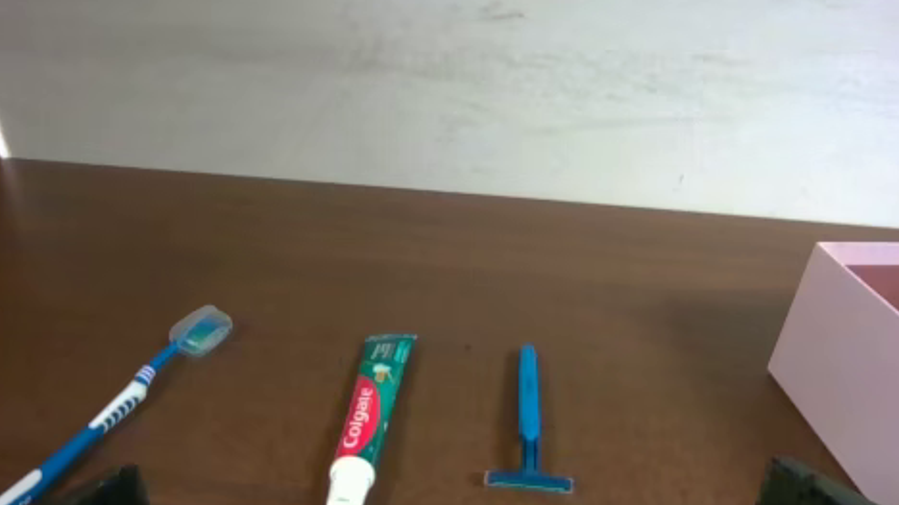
(1) Which of the cap at (352,475) or the toothpaste tube would a wiper moving downward from the image's top border reach sooner?
Solution: The toothpaste tube.
(2) In a NumPy image array indexed as img[row, col] with row 0 at the top, is the row index of the cap at (352,475) larger than that of the toothpaste tube?
Solution: Yes.
(3) If the toothpaste tube switched sides relative to the gripper, would it end up on the camera's left?
Solution: No.
